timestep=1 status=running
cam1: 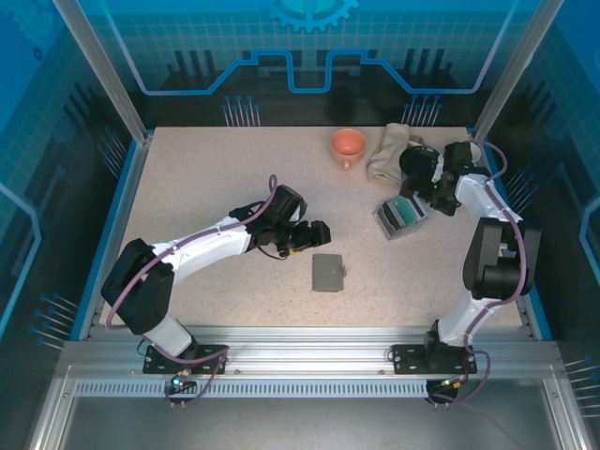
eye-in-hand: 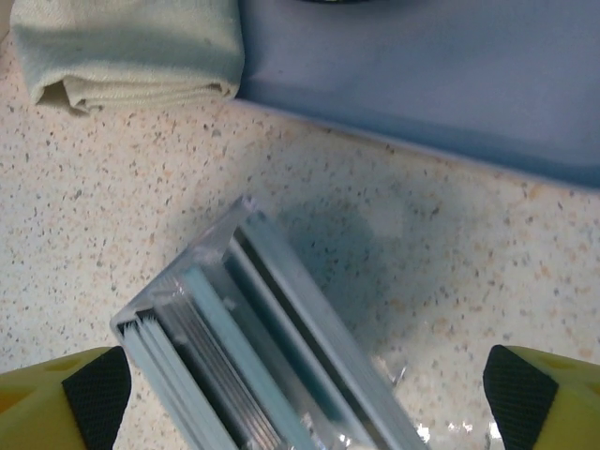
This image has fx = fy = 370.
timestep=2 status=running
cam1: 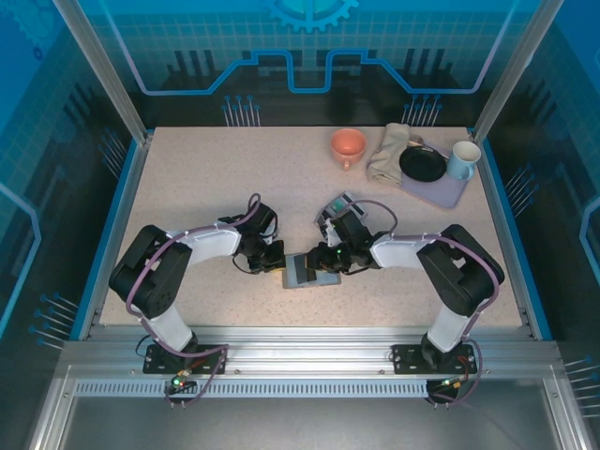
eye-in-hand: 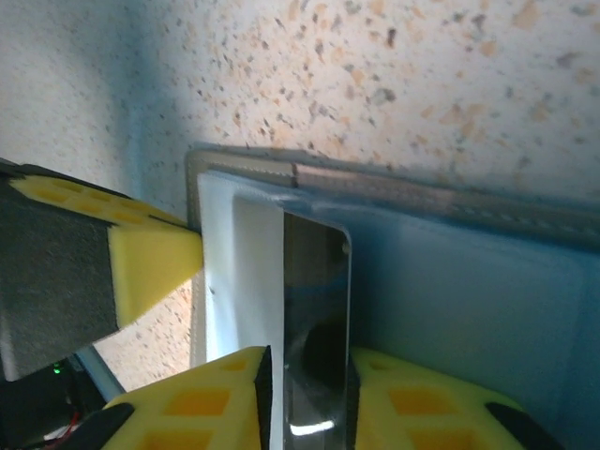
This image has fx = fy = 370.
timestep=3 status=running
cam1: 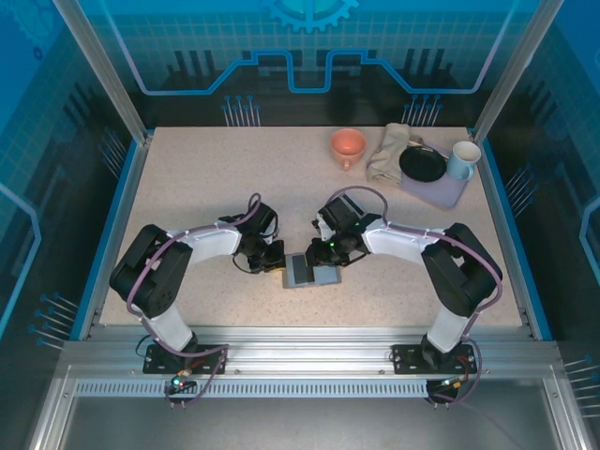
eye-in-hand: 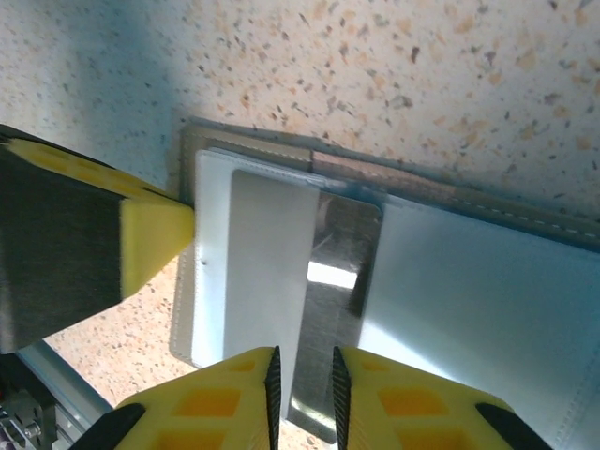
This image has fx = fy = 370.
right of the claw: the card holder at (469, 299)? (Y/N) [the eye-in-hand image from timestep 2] Y
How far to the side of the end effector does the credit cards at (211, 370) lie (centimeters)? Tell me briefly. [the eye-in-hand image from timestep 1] About 4 cm to the left.
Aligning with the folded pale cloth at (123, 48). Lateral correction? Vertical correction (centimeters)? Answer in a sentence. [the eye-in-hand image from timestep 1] Adjust 8 cm to the left and 7 cm up.
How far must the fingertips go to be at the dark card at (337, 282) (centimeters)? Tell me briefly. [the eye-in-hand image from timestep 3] About 3 cm from the dark card at (337, 282).
